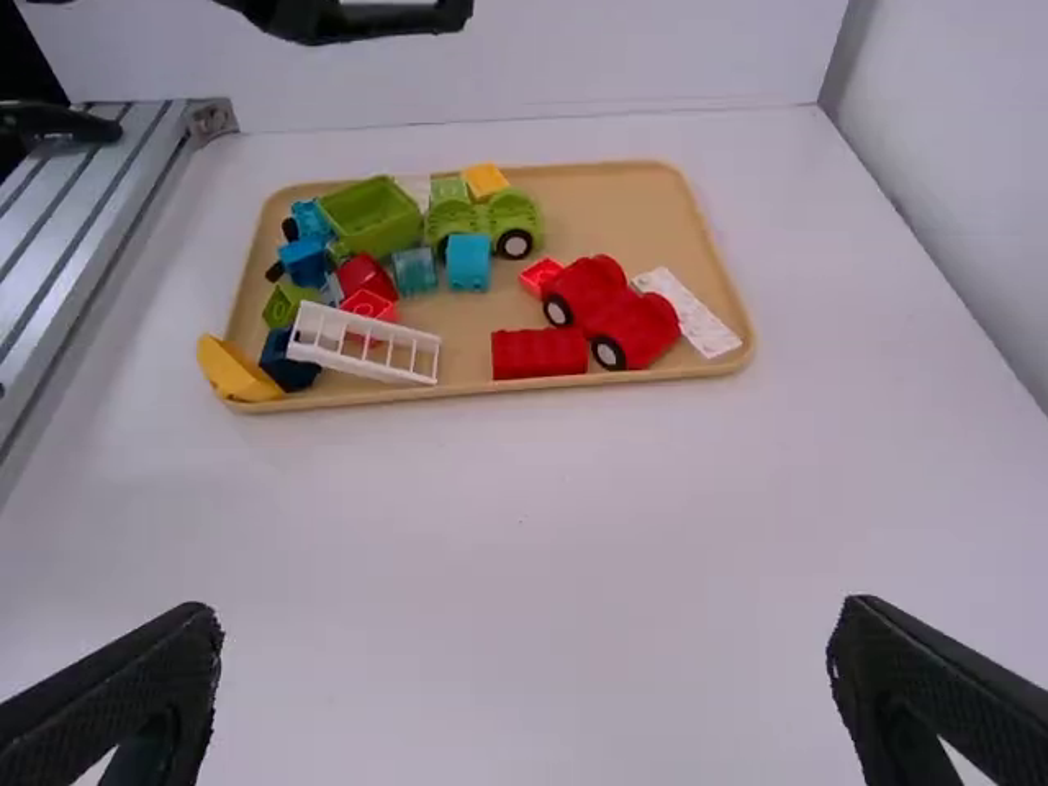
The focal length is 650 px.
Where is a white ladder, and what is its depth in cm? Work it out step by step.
Position in the image: (362, 343)
Edges: (292, 328), (437, 364)
Span in pixels = sqrt((437 - 292)^2 + (364 - 328)^2) = 149 px
True span: about 9.8 cm
Distance from the camera = focal length * true span / span in pixels = 650 * 9.8 / 149 = 42.8 cm
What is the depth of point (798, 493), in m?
0.384
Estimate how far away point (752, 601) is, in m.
0.342
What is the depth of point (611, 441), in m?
0.411
